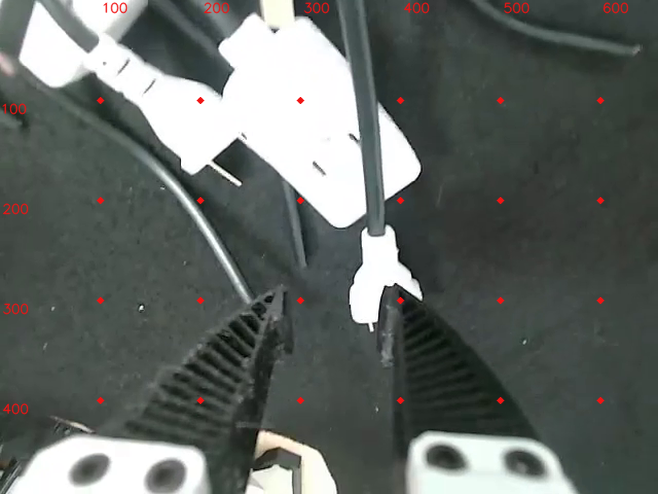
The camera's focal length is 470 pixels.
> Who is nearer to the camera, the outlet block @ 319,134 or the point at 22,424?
The outlet block @ 319,134
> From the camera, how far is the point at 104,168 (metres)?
~0.149 m
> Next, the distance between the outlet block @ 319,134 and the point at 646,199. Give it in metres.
~0.103 m
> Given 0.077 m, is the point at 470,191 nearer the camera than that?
Nope
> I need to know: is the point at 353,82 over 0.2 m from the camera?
Nope
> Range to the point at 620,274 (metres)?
~0.157 m
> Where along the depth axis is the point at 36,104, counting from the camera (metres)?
~0.139 m
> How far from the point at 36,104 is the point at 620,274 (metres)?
~0.193 m
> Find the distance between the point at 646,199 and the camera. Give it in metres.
~0.142 m
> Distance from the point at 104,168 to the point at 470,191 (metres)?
~0.115 m
